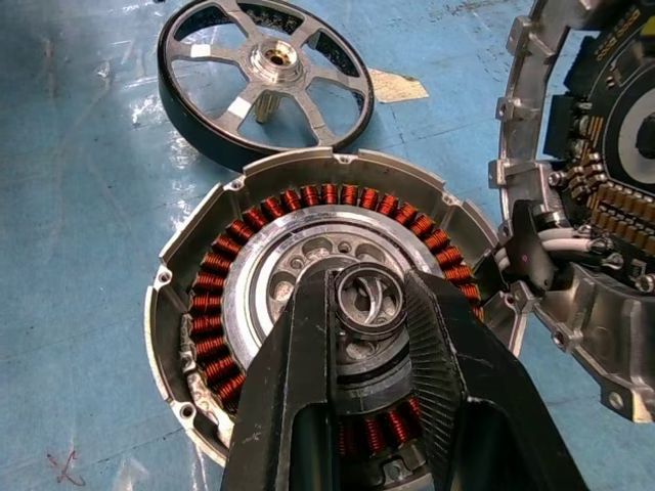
<question>If I'm looking through this camera, how far away is pixel (86, 412)? Give it in inches. Number only.</question>
<answer>4.5</answer>
<question>How far away from the viewer does the spoked rotor at (266, 80) sit? Give it in inches. Number only.</question>
<answer>5.8</answer>
<question>Estimate the distance between the camera and the motor housing at (253, 284). Give it in inches. Number only.</question>
<answer>4.3</answer>
